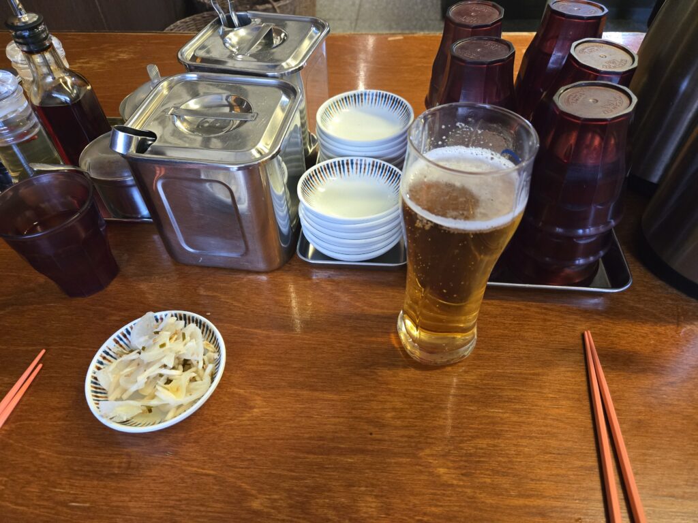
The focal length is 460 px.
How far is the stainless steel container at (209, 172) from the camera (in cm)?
41.7
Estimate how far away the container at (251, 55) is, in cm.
50.6
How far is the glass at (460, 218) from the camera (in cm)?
30.2
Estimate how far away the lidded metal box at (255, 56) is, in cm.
50.6
